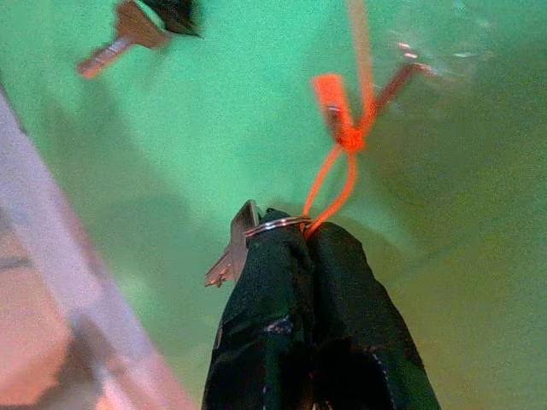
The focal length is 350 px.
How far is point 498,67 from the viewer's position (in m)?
0.072

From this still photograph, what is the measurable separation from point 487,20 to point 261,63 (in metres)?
0.064

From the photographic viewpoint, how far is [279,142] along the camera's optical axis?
118mm

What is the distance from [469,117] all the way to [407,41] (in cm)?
2.3

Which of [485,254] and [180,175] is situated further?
[180,175]

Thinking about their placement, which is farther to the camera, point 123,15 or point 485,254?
point 123,15

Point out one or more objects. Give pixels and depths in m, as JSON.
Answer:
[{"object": "hook", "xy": [409, 72], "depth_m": 0.082}, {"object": "keys", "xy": [235, 248], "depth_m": 0.106}]

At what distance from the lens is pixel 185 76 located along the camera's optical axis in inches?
5.54

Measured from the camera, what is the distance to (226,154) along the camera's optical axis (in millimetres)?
140

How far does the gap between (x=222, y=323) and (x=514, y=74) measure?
3.04 inches

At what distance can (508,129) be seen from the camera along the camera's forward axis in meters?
0.074

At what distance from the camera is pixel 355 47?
0.287ft

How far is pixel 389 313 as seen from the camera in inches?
2.65

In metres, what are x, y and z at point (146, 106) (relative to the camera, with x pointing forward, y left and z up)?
(0.168, 0.063, 0.047)

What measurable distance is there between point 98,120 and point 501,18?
0.681 feet

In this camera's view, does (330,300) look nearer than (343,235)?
Yes

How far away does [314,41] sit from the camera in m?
0.095

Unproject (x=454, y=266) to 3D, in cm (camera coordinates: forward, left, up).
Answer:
(9.1, -4.8, -1.7)
